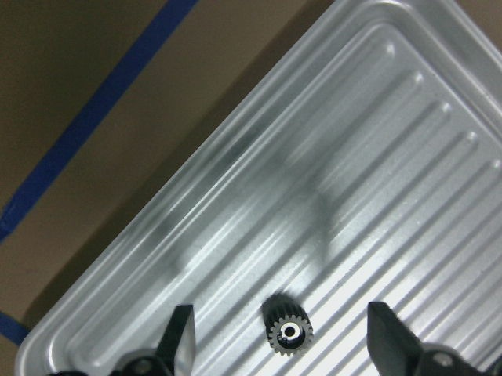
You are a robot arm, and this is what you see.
1. How much distance separates the camera from the ribbed silver tray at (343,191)? Give it in centimeters.
16.9
2. depth from camera for the small black toothed bearing gear
Give it in centimeters.
17.3
3. Am I to the right of the ribbed silver tray, meaning I should slide left?
nope
4. Please state the horizontal and vertical adjustment that aligns the gripper's axis with the small black toothed bearing gear. Give it in centimeters. Count right and up as positive.
[0.6, -1.1]
5. In the image seen by the wrist camera, must the arm shift upward or downward to aim at the ribbed silver tray?
up
